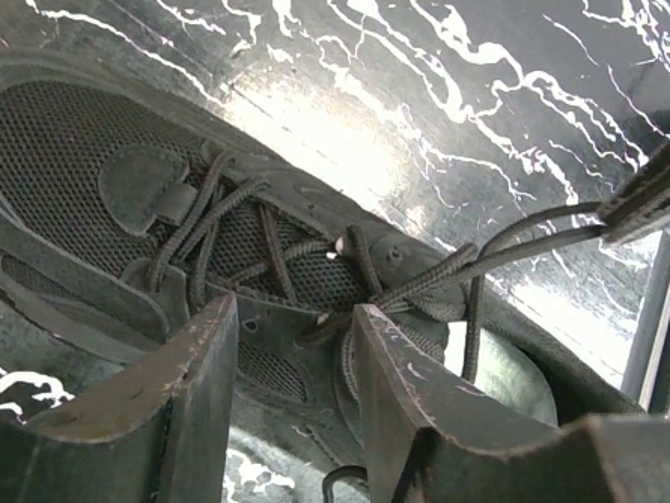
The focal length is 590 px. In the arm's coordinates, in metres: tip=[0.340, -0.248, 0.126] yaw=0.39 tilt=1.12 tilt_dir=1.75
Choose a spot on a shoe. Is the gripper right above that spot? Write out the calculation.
Shoe: at (85, 190)
Going straight down, the gripper lands at: (272, 322)
Error right in the image ≈ -0.052 m
Error up in the image ≈ 0.037 m
Image right, in the arm's axes = (cos(yaw), sin(yaw)) = (cos(0.39), sin(0.39)) = (0.925, 0.380)
Image up, in the arm's axes = (-sin(yaw), cos(yaw)) = (-0.380, 0.925)
Move = error right × image right + error up × image up = -0.052 × (0.925, 0.380) + 0.037 × (-0.380, 0.925) = (-0.062, 0.014) m
Goal = tip + move = (0.340, -0.248) + (-0.062, 0.014) = (0.278, -0.234) m
Distance to move = √((-0.062)² + 0.014²) = 0.064 m
Lined up (within 0.02 m)? 0.064 ≥ 0.02, so no
